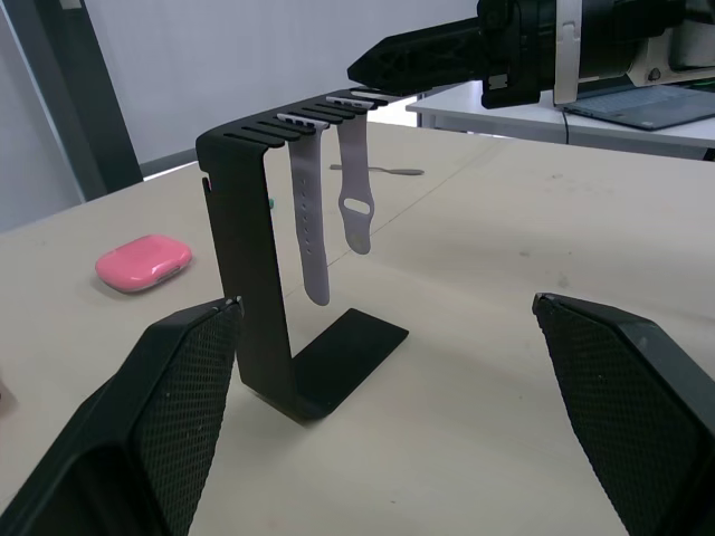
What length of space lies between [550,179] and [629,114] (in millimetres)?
574

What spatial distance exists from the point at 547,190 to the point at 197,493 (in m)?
0.55

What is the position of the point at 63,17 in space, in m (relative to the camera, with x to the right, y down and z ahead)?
(-0.453, -0.388, 0.662)

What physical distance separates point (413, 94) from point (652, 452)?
213 mm

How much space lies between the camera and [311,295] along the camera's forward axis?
24.7 centimetres

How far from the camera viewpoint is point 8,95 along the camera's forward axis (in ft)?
2.26

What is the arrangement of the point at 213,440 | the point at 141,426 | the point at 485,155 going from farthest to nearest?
the point at 485,155 > the point at 213,440 > the point at 141,426

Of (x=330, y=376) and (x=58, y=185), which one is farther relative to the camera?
(x=58, y=185)

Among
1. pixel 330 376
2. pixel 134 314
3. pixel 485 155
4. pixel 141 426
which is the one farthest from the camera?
pixel 485 155

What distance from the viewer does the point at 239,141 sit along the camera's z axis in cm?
18.1

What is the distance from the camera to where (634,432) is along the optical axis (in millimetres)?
68

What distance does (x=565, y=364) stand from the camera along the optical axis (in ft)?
0.29

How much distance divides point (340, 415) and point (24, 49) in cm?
79.6

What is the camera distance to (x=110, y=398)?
0.06 metres

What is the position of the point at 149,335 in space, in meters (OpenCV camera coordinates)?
(-0.035, 0.011, 0.073)

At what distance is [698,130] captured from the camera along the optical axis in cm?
86.9

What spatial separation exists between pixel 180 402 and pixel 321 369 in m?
0.25

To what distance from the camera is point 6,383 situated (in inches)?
12.83

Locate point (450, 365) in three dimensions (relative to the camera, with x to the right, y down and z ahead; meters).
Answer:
(0.065, 0.068, 0.309)

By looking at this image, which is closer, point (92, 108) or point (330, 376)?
point (330, 376)

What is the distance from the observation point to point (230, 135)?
19.0 cm

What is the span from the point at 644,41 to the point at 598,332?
20.3 centimetres

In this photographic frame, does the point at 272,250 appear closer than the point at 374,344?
Yes
